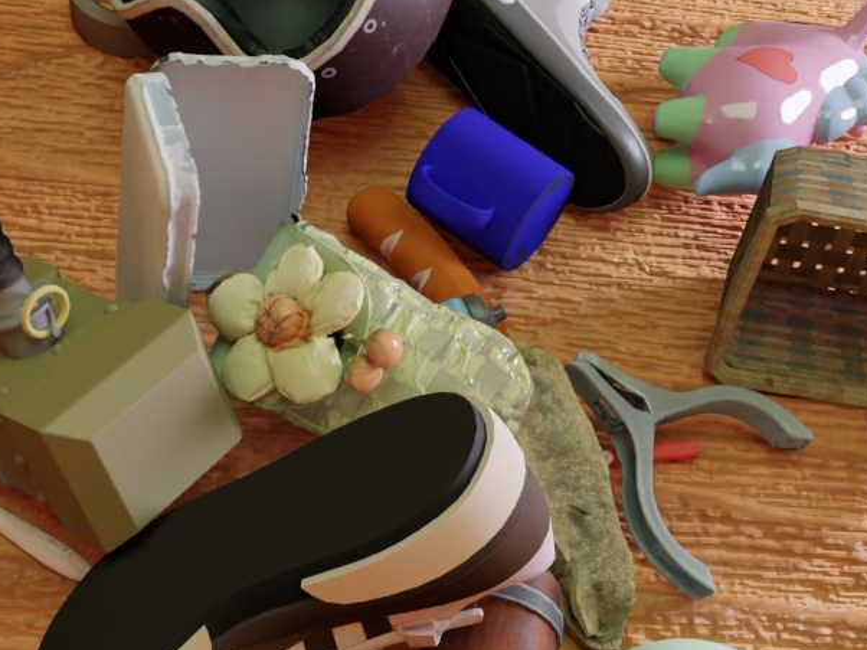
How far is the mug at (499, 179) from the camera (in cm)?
88.3
